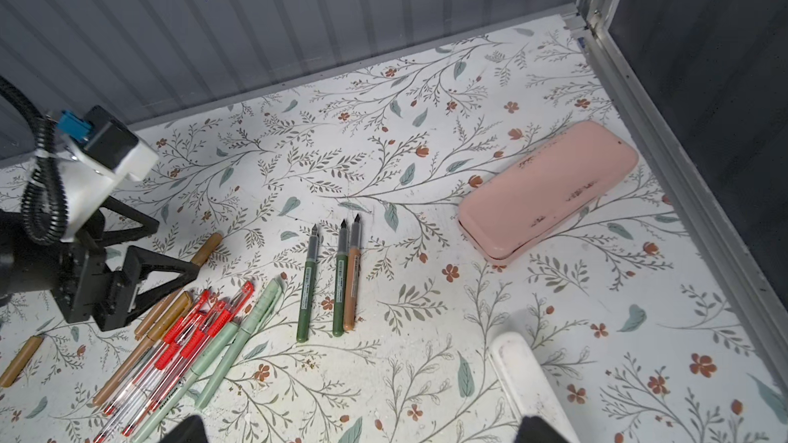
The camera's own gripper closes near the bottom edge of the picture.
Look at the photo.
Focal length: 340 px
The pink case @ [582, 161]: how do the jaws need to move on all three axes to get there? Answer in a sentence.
In the tool frame, the pink case is offset from the fingertips by 201 mm right, 9 mm up and 258 mm forward.

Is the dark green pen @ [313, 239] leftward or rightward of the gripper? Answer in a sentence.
The dark green pen @ [313, 239] is positioned to the gripper's left.

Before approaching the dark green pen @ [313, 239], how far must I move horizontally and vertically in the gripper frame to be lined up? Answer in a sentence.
The alignment correction needed for the dark green pen @ [313, 239] in gripper coordinates is 64 mm left and 80 mm down.

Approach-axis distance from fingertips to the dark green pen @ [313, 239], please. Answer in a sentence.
In the gripper's forward direction, the gap from the tips to the dark green pen @ [313, 239] measures 283 mm.

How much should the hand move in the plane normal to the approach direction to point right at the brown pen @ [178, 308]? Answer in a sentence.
To line the gripper up with the brown pen @ [178, 308] in its own frame, it should move 216 mm left and 145 mm down.

